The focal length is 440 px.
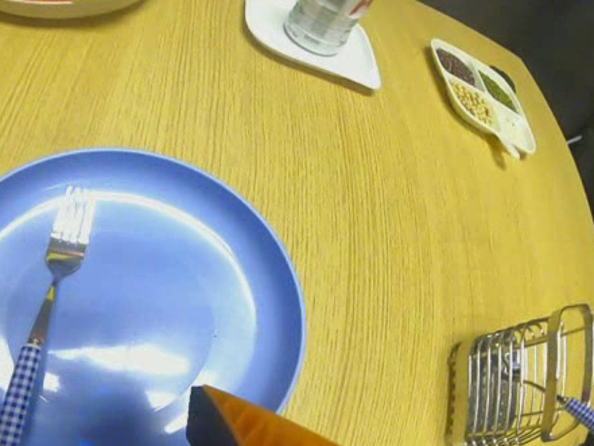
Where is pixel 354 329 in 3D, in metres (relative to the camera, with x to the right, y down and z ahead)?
(0.043, 0.078, 0.290)

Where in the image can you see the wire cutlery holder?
[517,377]

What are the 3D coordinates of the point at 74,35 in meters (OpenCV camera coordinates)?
(-0.176, -0.193, 0.319)

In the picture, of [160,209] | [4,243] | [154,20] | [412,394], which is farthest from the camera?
[154,20]

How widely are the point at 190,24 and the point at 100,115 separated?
17.1 cm

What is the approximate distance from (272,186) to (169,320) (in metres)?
0.136

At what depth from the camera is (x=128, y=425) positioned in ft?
0.635

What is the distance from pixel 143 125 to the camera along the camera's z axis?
0.982 feet

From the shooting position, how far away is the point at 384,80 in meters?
0.462

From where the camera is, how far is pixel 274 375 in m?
0.233

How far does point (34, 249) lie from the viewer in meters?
0.207

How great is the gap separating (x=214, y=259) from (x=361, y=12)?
0.307 meters

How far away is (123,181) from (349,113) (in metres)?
0.235

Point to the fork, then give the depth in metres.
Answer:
(37, 337), 0.180 metres

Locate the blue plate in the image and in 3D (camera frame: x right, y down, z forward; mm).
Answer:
[214, 264], at (-48, 28, 257)

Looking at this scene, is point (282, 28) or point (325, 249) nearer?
point (325, 249)

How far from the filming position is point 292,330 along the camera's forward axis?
244mm

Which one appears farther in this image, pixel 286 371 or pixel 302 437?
pixel 286 371

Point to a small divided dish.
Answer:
(481, 94)

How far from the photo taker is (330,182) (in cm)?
34.6

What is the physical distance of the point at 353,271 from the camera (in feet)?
1.024
